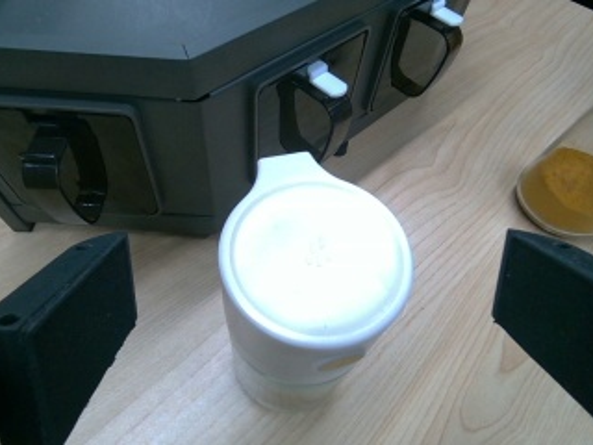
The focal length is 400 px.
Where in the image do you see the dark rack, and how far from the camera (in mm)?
(156, 102), 200 mm

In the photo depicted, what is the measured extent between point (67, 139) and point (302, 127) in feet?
0.465

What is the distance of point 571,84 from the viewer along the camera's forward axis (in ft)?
1.618

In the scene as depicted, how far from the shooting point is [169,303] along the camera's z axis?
0.301m

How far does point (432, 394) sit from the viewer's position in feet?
0.929

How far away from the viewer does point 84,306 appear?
0.236 ft

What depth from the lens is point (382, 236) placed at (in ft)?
0.570

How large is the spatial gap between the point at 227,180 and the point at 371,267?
13.0 cm

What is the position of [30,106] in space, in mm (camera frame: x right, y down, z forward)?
(-136, -59, 197)

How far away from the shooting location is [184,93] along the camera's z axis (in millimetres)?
197

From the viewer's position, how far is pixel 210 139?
0.725 ft

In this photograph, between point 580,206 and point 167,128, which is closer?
point 167,128

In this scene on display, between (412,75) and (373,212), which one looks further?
(412,75)

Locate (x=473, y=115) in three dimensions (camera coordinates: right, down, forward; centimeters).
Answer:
(19.1, -11.6, 44.7)

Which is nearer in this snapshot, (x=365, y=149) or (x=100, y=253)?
(x=100, y=253)

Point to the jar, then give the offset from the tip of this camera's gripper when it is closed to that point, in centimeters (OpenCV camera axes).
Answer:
[312, 286], offset (0.4, 1.7, 4.5)

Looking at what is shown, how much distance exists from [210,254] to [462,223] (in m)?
0.223

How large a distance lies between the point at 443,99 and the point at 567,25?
0.869 ft

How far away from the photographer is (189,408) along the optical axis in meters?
0.263
